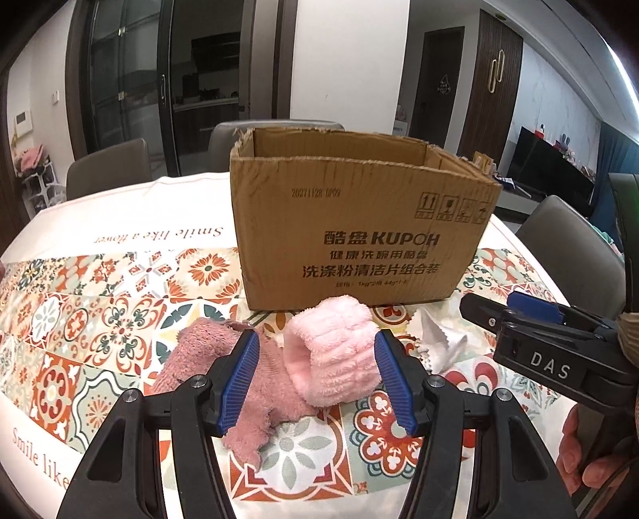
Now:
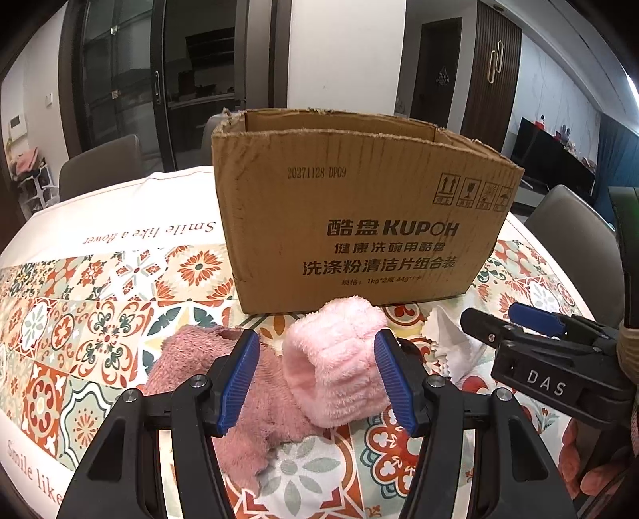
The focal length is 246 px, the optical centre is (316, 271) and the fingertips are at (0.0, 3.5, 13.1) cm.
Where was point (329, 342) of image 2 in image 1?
[323, 331]
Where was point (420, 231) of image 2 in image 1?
[404, 241]
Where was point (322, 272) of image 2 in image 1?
[319, 275]
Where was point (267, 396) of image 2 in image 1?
[269, 381]
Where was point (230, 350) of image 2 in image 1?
[234, 344]
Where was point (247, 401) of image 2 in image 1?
[252, 383]
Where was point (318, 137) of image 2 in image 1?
[317, 163]
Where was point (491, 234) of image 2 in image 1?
[471, 244]
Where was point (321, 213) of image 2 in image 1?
[319, 226]
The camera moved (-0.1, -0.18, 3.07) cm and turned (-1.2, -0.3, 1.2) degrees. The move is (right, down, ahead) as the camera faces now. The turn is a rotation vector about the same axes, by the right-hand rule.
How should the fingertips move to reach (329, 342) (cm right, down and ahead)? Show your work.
In image 1: (323, 331)
Lens distortion: small
Corrected for the turn = (323, 331) rotated by (1.2, 0.3, -1.2) degrees = (325, 325)
Disparity in y = 325 − 342 = -17 px
Pixels from centre = 325 − 271 = 54 px
Depth = (focal length × move down − pixels from centre × move ahead) / disparity = (246 × (-0.18) − 54 × 3.07) / (-17) = (-44.28 − 165.78) / (-17) = -210.06 / (-17) = 12.4 cm
Right of the camera = (x − centre x) × depth / focal length = (329 − 316) × 12.4 / 246 = 0.7 cm
Down from the camera = (y − centre y) × depth / focal length = (342 − 271) × 12.4 / 246 = 3.6 cm
Offset = (right, down, depth) − fingertips = (0.7, 3.6, 12.4) − (0.0, 3.5, 13.1) = (0.7, 0.1, -0.7) cm
Is that point where the fingertips would close? yes
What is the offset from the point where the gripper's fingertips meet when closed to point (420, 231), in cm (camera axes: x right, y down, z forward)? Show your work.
In image 1: (404, 241)
Lens distortion: too large to triangulate
Depth by eye ≈ 16.5 cm
Right of the camera ≈ 7.5 cm
Down from the camera ≈ -2.9 cm
Offset = (right, down, depth) − fingertips = (7.5, -2.9, 16.5) − (0.0, 3.5, 13.1) = (7.5, -6.4, 3.4) cm
Is that point where the fingertips would close? no
